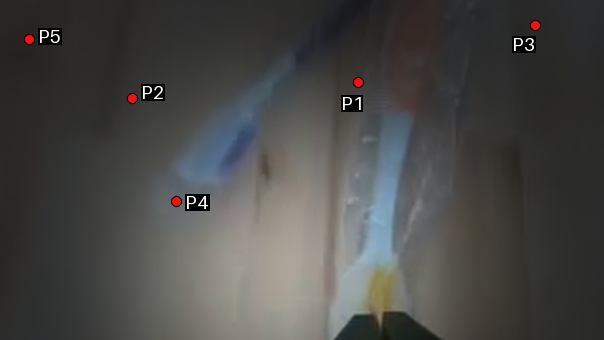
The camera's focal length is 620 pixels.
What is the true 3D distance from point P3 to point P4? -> ~18.0 cm
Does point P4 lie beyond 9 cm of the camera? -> yes
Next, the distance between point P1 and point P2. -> ~8.4 cm
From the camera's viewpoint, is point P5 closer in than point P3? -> yes
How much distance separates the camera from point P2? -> ~21.7 cm
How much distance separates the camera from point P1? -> ~24.2 cm
